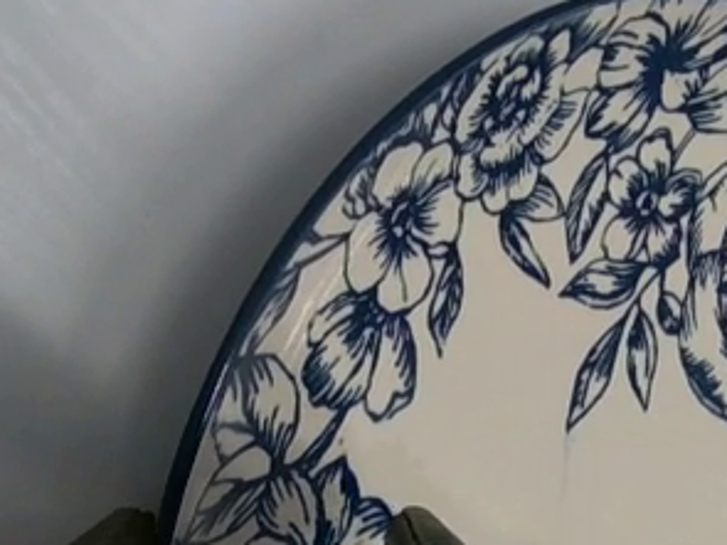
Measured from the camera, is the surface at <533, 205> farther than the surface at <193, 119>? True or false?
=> True.
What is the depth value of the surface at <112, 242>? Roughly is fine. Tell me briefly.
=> Estimated at 14 centimetres.
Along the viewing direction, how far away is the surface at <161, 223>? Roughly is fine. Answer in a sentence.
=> That's 14 centimetres.
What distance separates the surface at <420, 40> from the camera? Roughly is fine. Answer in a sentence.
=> The surface at <420, 40> sits about 17 centimetres away.
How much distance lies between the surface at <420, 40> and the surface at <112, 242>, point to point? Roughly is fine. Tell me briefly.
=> Estimated: 6 centimetres.
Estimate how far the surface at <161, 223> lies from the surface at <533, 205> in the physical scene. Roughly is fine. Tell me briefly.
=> Estimated: 7 centimetres.
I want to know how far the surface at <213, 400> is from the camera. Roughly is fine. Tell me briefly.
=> Approximately 12 centimetres.
